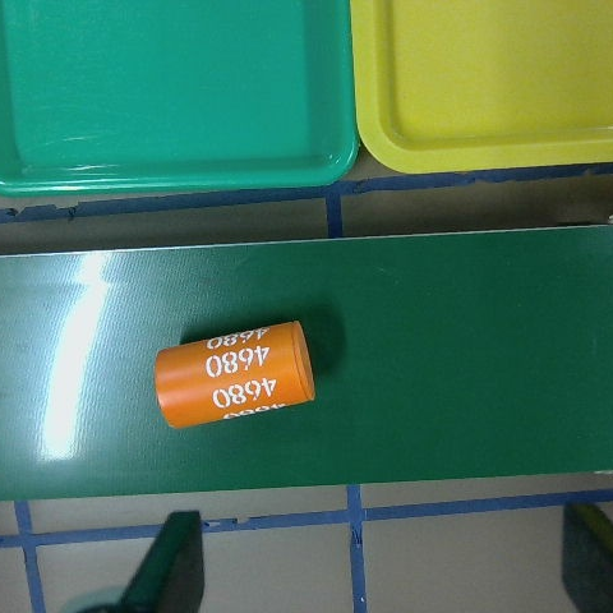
Estimate how much forward motion is left before the fingertips come level with the green tray at column 166, row 95. Measure in mm. Use a full sentence. The approach-axis offset between the TCP and the green tray at column 166, row 95 is 252 millimeters.
Gripper needs to go left or right to reach the green tray at column 166, row 95? Use a full sentence. Relative to the end effector, the green tray at column 166, row 95 falls on the left.
